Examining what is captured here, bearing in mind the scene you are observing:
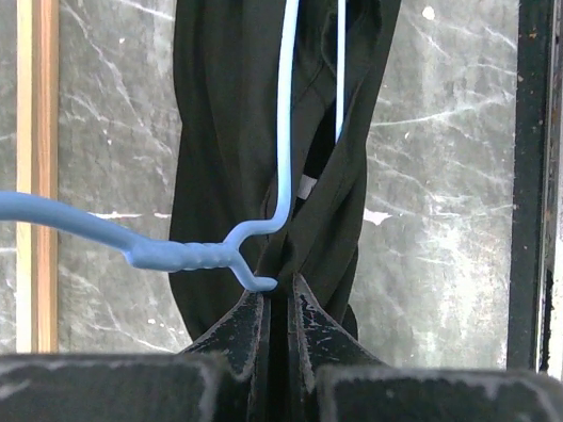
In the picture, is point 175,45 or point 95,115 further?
point 95,115

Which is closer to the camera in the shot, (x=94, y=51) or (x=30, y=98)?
(x=30, y=98)

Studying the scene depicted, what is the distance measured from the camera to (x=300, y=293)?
4.60 inches

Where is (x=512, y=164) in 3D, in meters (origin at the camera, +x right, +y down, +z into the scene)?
(0.196, -0.039, 0.351)

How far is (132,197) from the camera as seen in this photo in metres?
0.393

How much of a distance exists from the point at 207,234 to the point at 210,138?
3.21 inches

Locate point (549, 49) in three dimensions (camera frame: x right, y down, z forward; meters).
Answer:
(0.230, -0.138, 0.358)

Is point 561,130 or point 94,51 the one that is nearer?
point 561,130

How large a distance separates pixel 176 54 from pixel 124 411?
380 millimetres

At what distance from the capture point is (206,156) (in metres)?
0.355

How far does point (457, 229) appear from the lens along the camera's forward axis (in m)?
0.358

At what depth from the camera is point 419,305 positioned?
0.363 m

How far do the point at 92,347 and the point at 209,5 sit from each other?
1.096 ft

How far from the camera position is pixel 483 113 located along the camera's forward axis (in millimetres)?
353

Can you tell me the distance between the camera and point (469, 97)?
1.162 ft

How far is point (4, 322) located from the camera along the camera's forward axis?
41.4 cm

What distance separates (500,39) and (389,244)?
19.4cm

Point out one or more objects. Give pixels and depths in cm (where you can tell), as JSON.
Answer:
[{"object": "light-blue hanger", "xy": [175, 255]}, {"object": "t-shirt", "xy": [234, 98], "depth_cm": 33.6}]
